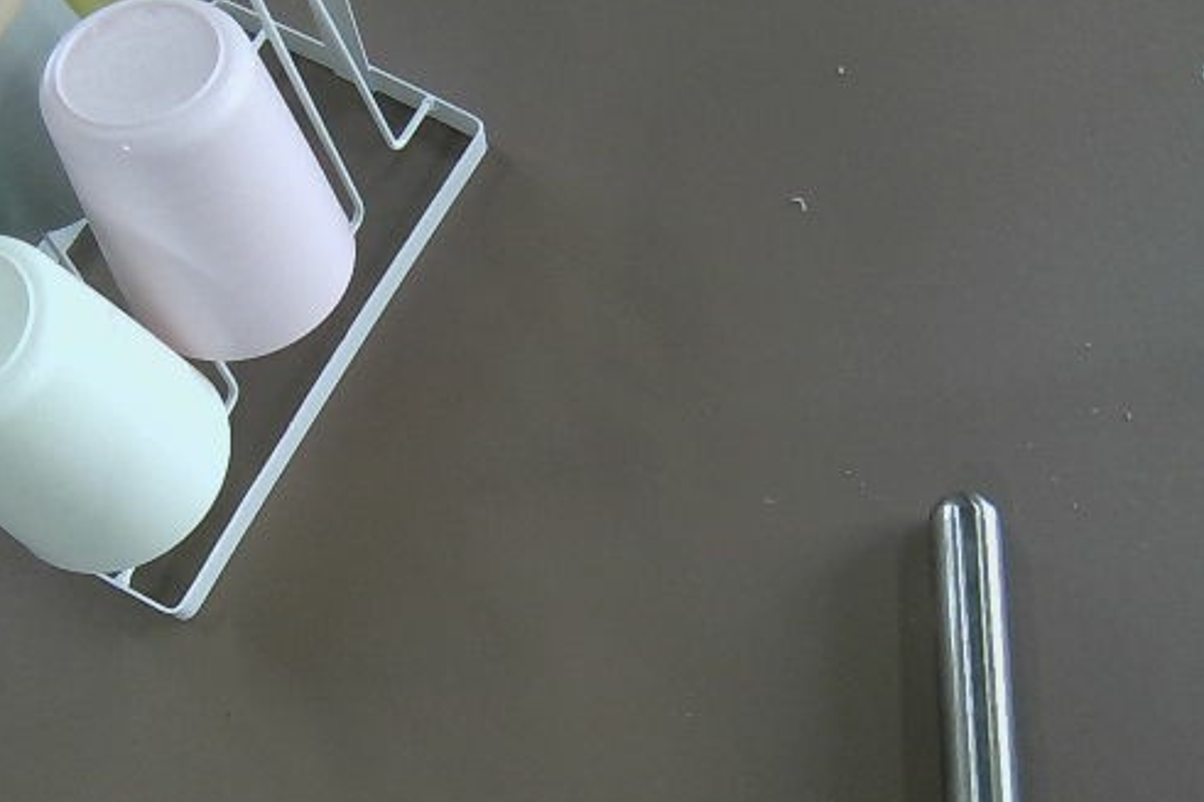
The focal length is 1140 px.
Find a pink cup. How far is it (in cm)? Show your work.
Location: (219, 221)
Endpoints: (93, 227), (297, 125)
Size in the image = √((297 − 93)² + (227 − 125)²) = 228 px
Actual size ≈ 6.3 cm
Distance from the camera = focal length × actual size / size in the image = 1140 × 6.3 / 228 = 31.5 cm
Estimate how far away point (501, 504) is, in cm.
43.0
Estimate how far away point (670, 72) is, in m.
0.47
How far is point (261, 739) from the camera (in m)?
0.41
